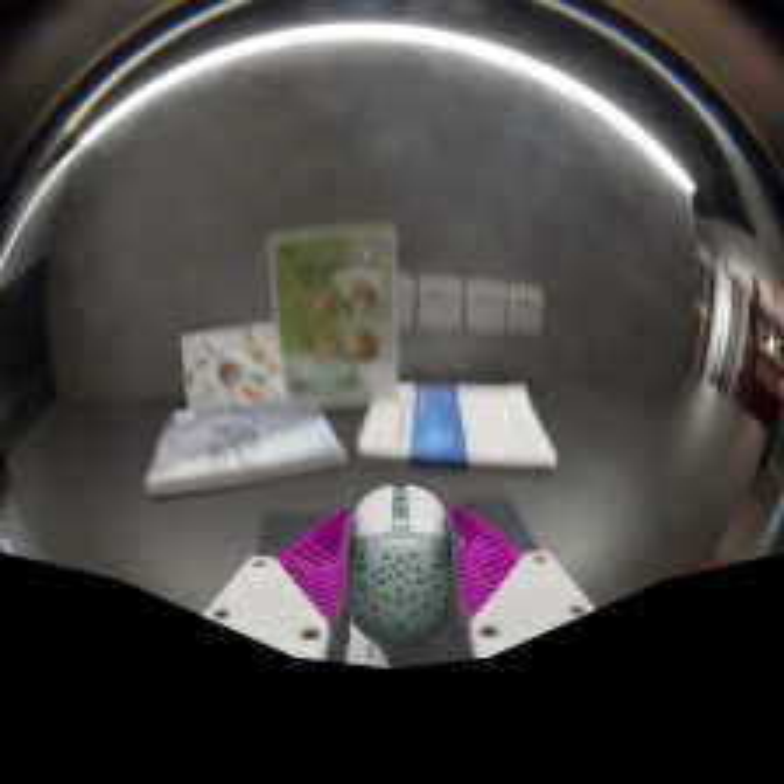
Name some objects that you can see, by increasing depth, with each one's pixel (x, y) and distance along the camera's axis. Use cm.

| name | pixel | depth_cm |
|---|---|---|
| white book | [197, 449] | 40.4 |
| green framed picture | [334, 288] | 49.1 |
| white book | [463, 425] | 49.5 |
| white illustrated card | [243, 365] | 55.5 |
| white wall socket | [407, 288] | 58.6 |
| white wall socket | [439, 295] | 59.6 |
| white wall socket | [488, 299] | 61.2 |
| white wall socket | [526, 309] | 63.3 |

